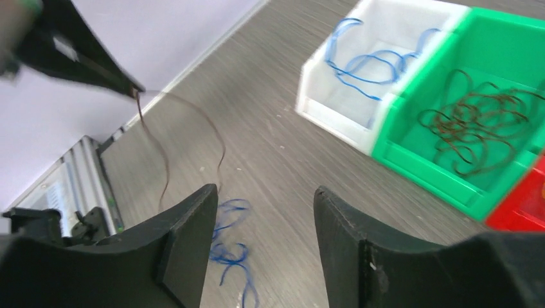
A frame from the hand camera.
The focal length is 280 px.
Q: Work out how far left or right the white bin at pixel 334,115 is from the claw.
A: right 8.4cm
Q: How far from the tips of my gripper is the green bin at pixel 418,167?
A: ~20.4cm
Q: How far is the red bin at pixel 520,218 from the end effector fingertips?
A: ~23.0cm
Q: Quick one: depth of the white bin at pixel 334,115?
A: ~34.4cm
